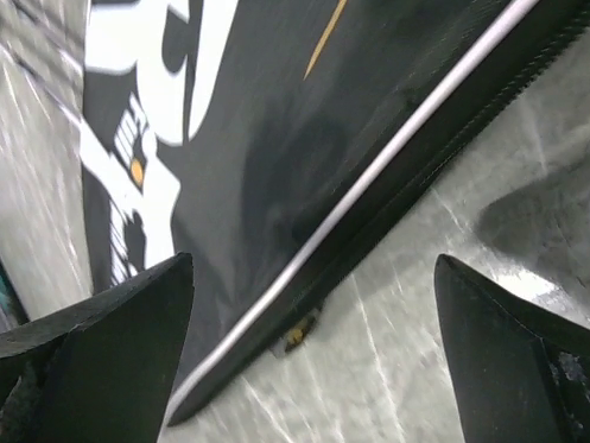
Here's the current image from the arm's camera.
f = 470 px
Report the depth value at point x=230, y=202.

18.1 centimetres

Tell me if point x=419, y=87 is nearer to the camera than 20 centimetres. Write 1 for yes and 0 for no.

1

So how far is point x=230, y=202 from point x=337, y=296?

6.9 centimetres

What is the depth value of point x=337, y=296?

21.4 centimetres

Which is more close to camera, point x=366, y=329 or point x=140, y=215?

Point x=366, y=329

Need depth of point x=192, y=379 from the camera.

26.6 centimetres

